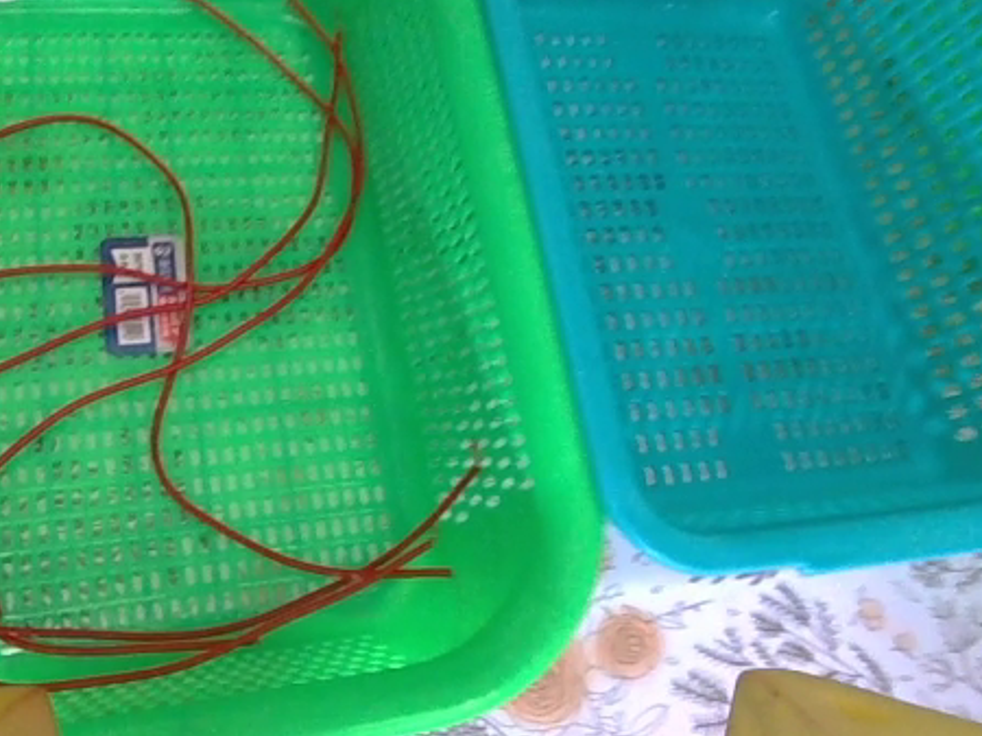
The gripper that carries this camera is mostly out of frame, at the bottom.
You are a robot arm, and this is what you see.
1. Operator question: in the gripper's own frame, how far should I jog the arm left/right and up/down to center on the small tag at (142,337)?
100 mm left, then 56 mm down
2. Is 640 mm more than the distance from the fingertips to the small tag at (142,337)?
yes
